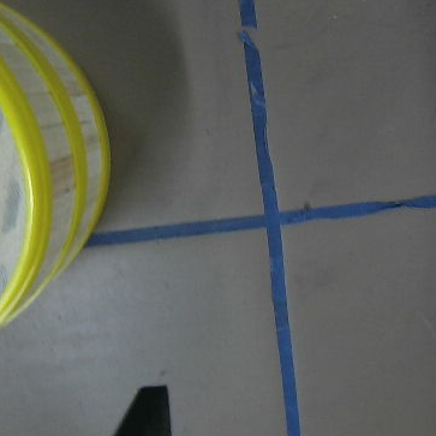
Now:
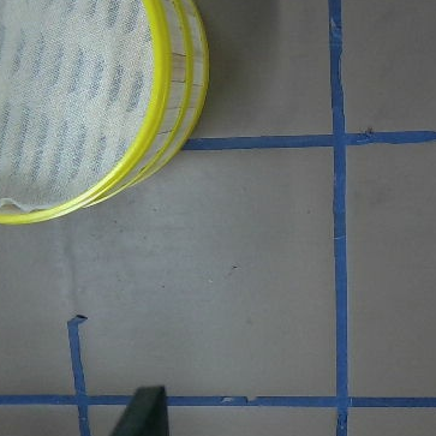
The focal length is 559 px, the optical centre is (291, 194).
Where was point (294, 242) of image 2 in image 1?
[231, 338]
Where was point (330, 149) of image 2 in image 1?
[263, 231]
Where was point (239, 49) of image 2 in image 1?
[144, 125]
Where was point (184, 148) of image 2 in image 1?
[89, 244]
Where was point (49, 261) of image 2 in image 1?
out of view
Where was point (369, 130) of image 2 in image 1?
[305, 206]
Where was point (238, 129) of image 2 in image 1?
[152, 216]
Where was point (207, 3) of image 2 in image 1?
[99, 72]
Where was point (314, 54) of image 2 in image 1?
[234, 125]
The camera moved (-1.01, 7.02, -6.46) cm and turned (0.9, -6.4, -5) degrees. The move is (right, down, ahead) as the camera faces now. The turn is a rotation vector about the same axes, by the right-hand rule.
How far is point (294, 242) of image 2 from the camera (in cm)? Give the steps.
In image 1: (231, 338)
Lens distortion: small
With the camera's turn undone = (231, 338) rotated by (-0.9, 6.4, 5) degrees = (281, 343)
Shift in y = 343 - 242 = 101 px
Pixels from centre = 343 - 194 = 149 px
Depth = (focal length * move down - pixels from centre * move ahead) / shift = (559 * 7.02 - 149 * (-6.46)) / 101 = (3924.18 - (-962.54)) / 101 = 4886.72 / 101 = 48.4 cm
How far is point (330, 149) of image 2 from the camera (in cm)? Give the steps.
In image 1: (263, 231)
Lens distortion: small
With the camera's turn undone = (263, 231) rotated by (-0.9, 6.4, 5) degrees = (322, 240)
Shift in y = 240 - 149 = 91 px
Pixels from centre = 240 - 194 = 46 px
Depth = (focal length * move down - pixels from centre * move ahead) / shift = (559 * 7.02 - 46 * (-6.46)) / 91 = (3924.18 - (-297.16)) / 91 = 4221.34 / 91 = 46.4 cm
